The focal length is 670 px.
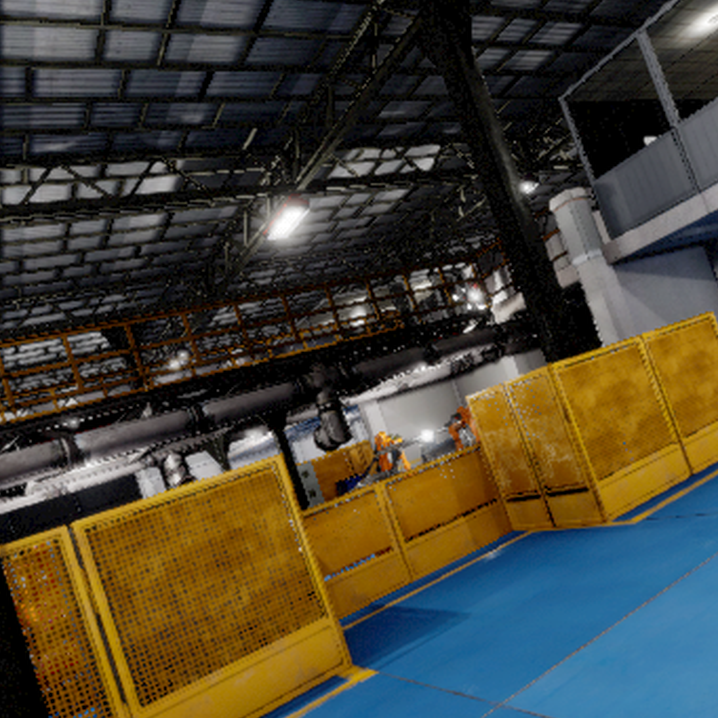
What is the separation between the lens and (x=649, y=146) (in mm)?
11526

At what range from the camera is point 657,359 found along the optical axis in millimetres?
9971

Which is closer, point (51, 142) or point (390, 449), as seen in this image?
point (51, 142)

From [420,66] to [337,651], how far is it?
39.2 ft

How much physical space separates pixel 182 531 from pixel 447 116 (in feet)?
45.0

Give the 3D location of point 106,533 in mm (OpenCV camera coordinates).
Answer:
(-2192, 1561, 6157)

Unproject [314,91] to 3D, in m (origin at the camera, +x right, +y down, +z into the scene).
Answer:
(-0.81, -5.38, 14.05)

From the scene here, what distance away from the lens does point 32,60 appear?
1092cm

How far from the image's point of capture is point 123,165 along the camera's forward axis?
14.7 meters

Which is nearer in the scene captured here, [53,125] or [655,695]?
[655,695]

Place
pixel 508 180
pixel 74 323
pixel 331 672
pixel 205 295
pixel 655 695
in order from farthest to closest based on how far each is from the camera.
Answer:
pixel 205 295, pixel 74 323, pixel 508 180, pixel 331 672, pixel 655 695

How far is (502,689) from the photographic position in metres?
4.80

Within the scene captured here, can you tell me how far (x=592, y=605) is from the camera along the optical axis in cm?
581

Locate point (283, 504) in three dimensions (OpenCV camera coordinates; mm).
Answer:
(-733, 1490, 6893)

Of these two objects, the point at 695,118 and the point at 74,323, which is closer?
the point at 695,118

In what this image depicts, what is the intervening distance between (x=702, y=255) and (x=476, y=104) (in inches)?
300

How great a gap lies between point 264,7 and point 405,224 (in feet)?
45.1

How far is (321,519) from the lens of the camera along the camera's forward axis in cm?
912

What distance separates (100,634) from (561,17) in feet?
46.0

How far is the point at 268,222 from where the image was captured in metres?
17.3

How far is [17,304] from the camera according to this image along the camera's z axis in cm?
2031

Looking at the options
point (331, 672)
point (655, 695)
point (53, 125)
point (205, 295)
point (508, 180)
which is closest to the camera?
point (655, 695)

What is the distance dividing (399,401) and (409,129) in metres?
9.13
